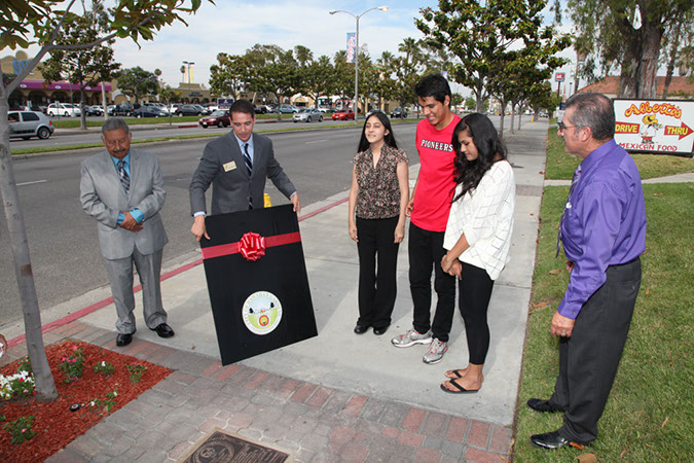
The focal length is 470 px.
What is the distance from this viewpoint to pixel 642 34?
19.0 meters

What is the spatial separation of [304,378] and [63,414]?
1.58 m

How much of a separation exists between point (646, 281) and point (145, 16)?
517 centimetres

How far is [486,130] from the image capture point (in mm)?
2920

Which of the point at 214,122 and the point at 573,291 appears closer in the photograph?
the point at 573,291

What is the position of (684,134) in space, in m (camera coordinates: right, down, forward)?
(9.59, -2.76, 13.46)

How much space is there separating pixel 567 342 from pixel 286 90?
5640 cm

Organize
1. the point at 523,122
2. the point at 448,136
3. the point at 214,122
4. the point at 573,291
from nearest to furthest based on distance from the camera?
the point at 573,291 < the point at 448,136 < the point at 214,122 < the point at 523,122

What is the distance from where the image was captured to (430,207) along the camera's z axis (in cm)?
359

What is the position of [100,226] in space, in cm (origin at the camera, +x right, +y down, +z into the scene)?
(-198, -4, 380)

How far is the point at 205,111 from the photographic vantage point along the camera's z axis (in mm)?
53469

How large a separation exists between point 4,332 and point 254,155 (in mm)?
2725

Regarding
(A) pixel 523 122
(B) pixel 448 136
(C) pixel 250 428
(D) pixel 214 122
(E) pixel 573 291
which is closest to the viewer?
(E) pixel 573 291

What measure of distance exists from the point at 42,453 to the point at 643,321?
15.1 ft

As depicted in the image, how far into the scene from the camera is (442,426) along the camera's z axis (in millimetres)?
2934

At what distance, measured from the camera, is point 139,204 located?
3773 mm

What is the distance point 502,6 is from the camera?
53.3ft

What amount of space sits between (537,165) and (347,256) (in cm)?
1155

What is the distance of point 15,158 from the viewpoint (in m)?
14.9

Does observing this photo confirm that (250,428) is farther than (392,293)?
No

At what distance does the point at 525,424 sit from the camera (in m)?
2.92

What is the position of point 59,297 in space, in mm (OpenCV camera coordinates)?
(-3017, 695, 4961)

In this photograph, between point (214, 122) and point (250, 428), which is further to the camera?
point (214, 122)
